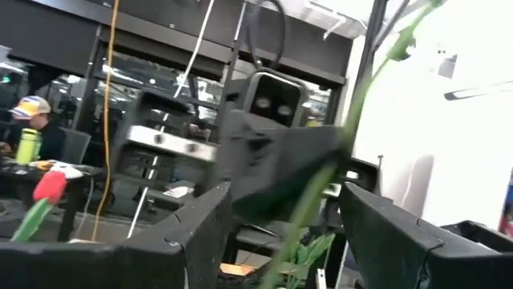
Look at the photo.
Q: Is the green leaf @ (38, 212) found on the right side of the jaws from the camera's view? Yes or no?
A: no
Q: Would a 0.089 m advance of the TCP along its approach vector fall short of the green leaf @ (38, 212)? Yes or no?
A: yes
